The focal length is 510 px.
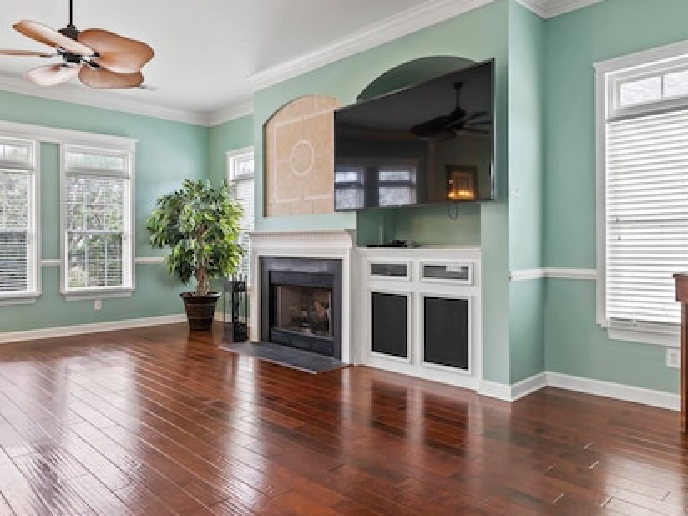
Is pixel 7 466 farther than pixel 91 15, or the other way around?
pixel 91 15

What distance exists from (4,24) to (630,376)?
5717mm

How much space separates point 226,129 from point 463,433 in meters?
5.50

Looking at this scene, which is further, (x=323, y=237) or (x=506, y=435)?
(x=323, y=237)

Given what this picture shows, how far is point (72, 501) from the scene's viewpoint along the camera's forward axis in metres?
2.12

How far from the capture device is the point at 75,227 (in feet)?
19.6

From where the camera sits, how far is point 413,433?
3112mm

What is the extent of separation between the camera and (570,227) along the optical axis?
4177 mm

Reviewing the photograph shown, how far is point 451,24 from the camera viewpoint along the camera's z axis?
4156 mm

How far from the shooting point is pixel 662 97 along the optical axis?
3758mm

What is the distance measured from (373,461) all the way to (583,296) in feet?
7.60

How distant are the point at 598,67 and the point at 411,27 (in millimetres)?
1449

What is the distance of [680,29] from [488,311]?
224 centimetres

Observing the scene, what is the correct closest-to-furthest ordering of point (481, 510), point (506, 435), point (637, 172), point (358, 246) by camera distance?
point (481, 510) → point (506, 435) → point (637, 172) → point (358, 246)

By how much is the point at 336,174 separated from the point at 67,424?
307 centimetres

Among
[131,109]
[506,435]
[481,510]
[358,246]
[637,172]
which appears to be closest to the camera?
[481,510]

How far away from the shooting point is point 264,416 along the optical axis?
129 inches

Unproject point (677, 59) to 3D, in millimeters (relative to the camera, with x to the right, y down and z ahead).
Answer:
(2176, -1320, 3676)

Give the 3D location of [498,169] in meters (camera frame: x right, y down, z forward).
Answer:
(1.11, -0.65, 3.91)

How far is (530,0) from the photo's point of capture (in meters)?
4.03

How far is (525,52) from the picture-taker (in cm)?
402

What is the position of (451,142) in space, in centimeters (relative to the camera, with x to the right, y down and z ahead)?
(81, -89, 407)

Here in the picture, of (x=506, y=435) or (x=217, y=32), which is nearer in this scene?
(x=506, y=435)
